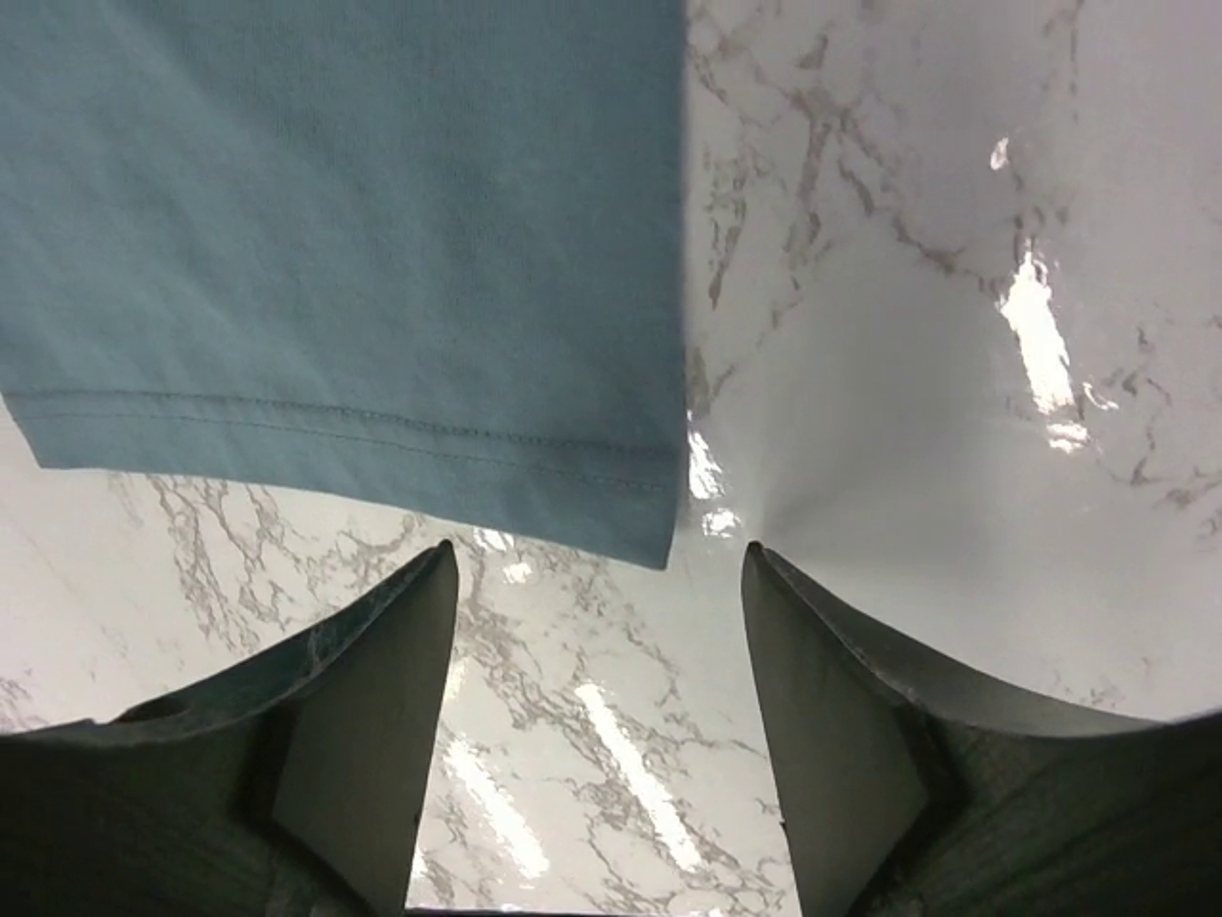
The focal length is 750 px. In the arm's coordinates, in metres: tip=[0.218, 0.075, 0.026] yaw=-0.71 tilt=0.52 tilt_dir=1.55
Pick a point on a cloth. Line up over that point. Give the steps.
Cloth: pixel (337, 247)
Spot straight below the gripper: (625, 521)
Gap right in the image: about -0.063 m
Gap up in the image: about 0.055 m
Image right, in the arm's axes = (cos(yaw), sin(yaw)) = (cos(-0.71), sin(-0.71)) = (0.758, -0.652)
Image up, in the arm's axes = (-sin(yaw), cos(yaw)) = (0.652, 0.758)
Move = gap right * image right + gap up * image up = -0.063 * (0.758, -0.652) + 0.055 * (0.652, 0.758) = (-0.012, 0.083) m
New position = tip + move = (0.218, 0.075) + (-0.012, 0.083) = (0.206, 0.158) m
Length of the move = sqrt((-0.012)^2 + 0.083^2) = 0.084 m
Lined up already (within 0.02 m)? 0.084 >= 0.02, so no
